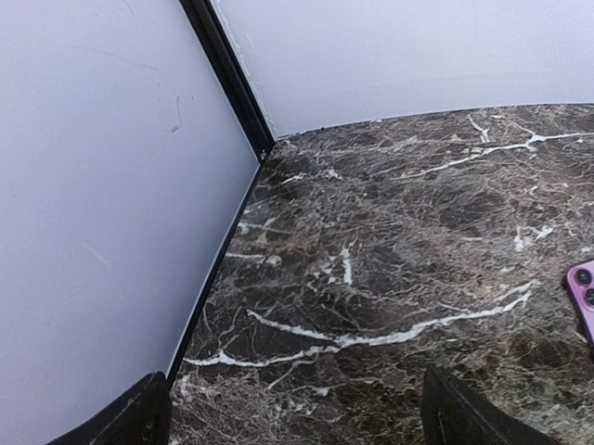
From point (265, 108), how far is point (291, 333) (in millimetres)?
370

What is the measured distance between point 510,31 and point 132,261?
0.532m

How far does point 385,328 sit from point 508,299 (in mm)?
94

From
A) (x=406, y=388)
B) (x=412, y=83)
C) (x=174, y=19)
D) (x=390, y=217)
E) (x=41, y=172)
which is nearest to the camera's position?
(x=406, y=388)

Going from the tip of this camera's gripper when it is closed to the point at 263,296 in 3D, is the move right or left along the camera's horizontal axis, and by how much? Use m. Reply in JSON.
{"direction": "left", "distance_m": 0.025}

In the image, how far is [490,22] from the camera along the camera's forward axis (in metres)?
0.301

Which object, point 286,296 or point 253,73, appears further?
point 253,73

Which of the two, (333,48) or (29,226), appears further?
(333,48)

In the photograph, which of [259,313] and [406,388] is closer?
[406,388]

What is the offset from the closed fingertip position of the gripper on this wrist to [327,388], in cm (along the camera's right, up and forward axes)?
(2.3, -5.7, 10.2)

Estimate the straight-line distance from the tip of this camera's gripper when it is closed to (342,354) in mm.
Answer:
127

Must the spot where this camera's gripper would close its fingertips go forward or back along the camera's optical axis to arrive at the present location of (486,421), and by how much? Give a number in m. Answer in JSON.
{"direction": "back", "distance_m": 0.037}

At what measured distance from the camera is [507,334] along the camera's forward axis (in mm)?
170

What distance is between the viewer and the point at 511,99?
1.190 ft

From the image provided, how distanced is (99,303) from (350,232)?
23.3cm

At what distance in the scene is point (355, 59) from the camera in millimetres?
397

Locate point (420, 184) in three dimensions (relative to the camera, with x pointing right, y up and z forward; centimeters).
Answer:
(13.2, 3.9, 29.9)

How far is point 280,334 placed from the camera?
239 mm

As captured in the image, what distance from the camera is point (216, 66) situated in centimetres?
42.2

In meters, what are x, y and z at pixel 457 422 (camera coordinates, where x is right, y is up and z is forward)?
(0.046, -0.054, 0.067)

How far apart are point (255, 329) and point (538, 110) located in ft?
1.426

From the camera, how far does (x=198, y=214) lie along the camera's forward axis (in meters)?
0.370

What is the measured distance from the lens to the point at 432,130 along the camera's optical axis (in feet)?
1.175

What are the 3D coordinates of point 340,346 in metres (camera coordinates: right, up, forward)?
(0.036, -0.088, 0.214)

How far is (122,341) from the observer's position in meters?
0.247

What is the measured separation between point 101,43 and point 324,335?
341 mm

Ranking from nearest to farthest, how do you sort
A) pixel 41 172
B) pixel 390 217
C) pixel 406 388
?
1. pixel 406 388
2. pixel 41 172
3. pixel 390 217
